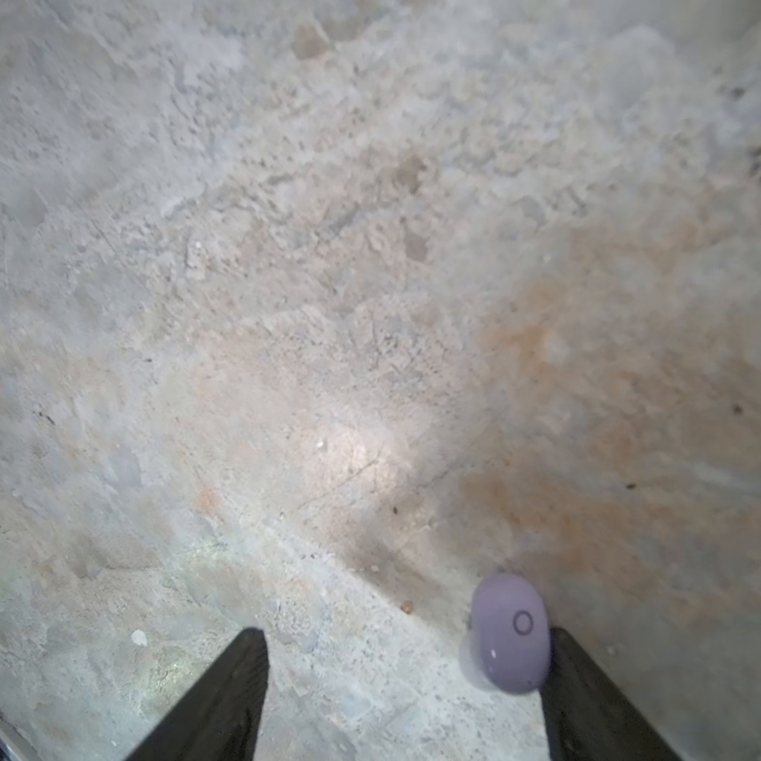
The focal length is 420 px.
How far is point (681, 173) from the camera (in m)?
0.070
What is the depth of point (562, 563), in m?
0.091
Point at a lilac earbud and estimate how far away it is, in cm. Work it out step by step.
Location: (512, 635)
Endpoints: (474, 641), (548, 625)
Apparent size = √((548 − 474)² + (641 − 625)²) = 76 px
True size ≈ 1.6 cm
Depth = focal length × true size ÷ apparent size = 420 × 1.6 ÷ 76 = 8.8 cm
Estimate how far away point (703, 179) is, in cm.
6.9
